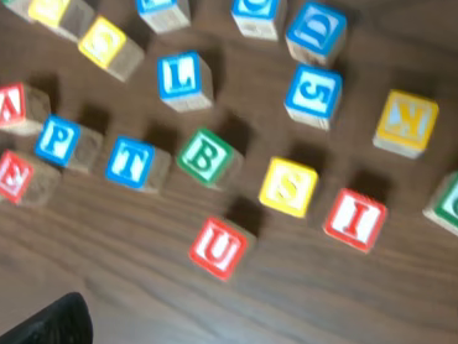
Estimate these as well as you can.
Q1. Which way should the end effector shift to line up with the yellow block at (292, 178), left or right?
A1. Right

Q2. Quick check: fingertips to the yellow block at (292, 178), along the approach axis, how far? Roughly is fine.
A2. Approx. 16 cm

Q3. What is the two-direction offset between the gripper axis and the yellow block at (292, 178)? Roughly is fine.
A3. Right: 2 cm, then down: 4 cm

